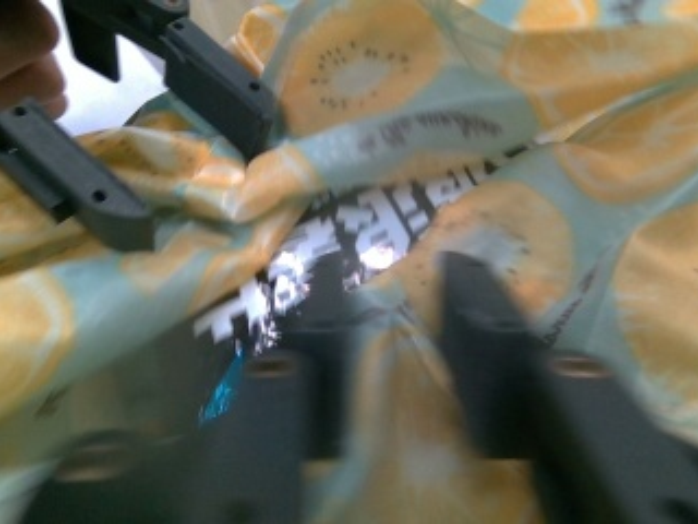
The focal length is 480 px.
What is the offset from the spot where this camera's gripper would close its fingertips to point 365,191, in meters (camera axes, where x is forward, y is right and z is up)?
(0.031, -0.005, 0.028)

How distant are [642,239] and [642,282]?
0.047 feet

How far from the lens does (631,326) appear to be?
0.099m

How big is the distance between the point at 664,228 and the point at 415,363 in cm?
7.3

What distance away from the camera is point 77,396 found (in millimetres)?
131

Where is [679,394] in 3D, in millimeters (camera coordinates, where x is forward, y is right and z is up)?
(91, 65, -26)

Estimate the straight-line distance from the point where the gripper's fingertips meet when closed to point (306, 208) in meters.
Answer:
0.045

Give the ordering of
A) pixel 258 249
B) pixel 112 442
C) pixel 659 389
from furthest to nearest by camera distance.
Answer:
1. pixel 258 249
2. pixel 659 389
3. pixel 112 442

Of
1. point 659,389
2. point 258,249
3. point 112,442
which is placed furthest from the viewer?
point 258,249

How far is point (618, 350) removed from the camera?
97 mm

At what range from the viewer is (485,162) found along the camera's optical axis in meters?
0.142

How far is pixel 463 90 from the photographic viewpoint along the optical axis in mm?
128

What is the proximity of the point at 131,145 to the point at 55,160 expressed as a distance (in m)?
0.059

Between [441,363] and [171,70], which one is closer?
[441,363]

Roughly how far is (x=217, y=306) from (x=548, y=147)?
10.4cm

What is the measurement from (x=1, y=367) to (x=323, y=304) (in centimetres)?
6.8

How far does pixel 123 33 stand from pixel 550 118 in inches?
5.20

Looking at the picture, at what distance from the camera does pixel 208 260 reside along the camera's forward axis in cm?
12.6

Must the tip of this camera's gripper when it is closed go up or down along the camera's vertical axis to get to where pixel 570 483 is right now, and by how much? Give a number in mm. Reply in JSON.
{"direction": "down", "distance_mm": 22}

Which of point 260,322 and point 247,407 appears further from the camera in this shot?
point 260,322

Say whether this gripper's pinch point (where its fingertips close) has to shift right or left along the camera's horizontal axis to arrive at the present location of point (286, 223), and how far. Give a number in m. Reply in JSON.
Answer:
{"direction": "left", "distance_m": 0.028}

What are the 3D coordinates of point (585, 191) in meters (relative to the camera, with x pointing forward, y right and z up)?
(0.125, 0.063, 0.019)

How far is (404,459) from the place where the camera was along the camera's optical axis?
0.294ft

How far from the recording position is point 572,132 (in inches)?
5.31

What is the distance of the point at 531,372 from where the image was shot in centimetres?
7.2

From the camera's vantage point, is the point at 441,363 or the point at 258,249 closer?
the point at 441,363

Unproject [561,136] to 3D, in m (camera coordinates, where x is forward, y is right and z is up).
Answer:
(0.136, 0.061, 0.036)
